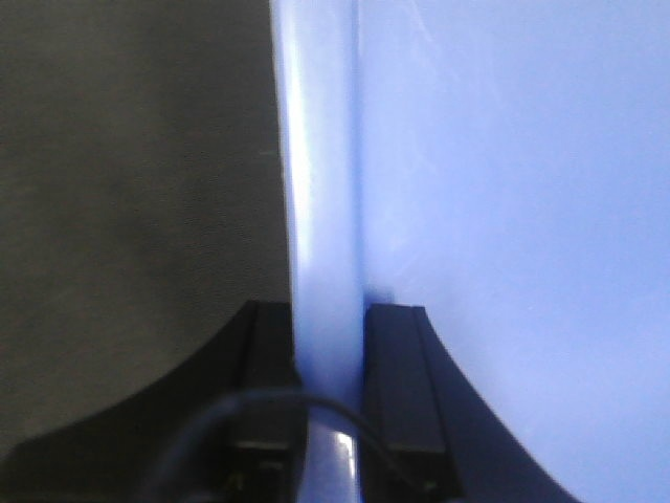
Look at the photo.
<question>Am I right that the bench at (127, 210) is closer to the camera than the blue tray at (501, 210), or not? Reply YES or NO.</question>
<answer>NO</answer>
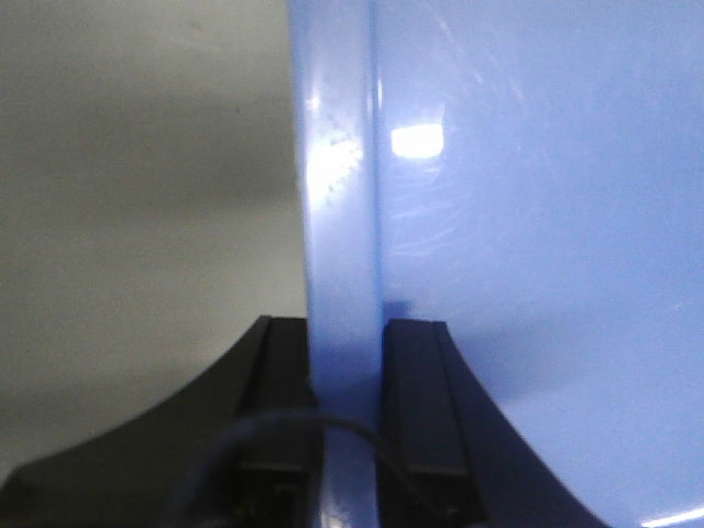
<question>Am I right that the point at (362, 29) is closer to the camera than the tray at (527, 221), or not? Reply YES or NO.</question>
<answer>YES</answer>
